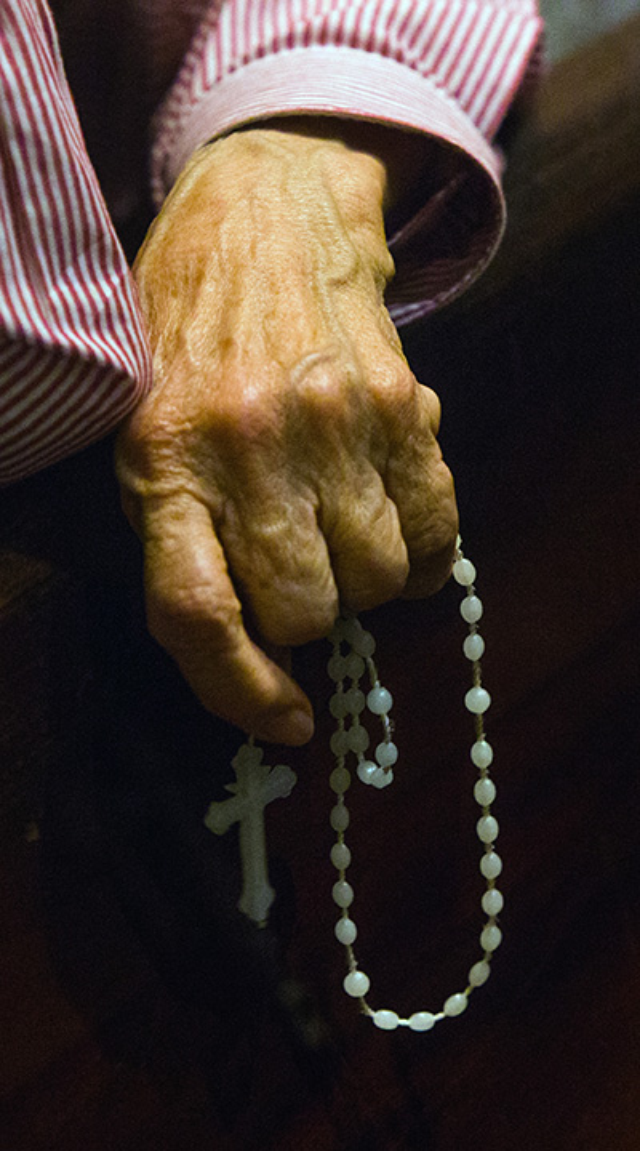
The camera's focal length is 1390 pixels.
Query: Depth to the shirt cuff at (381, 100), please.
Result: It's about 36.0 centimeters away.
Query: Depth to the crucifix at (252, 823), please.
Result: It's about 36.5 centimeters away.
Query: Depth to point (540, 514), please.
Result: It's about 43.7 centimeters away.
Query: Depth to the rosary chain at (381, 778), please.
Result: It's about 34.5 centimeters away.
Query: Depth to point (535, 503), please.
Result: It's about 43.5 centimeters away.
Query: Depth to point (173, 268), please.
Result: It's about 31.1 centimeters away.
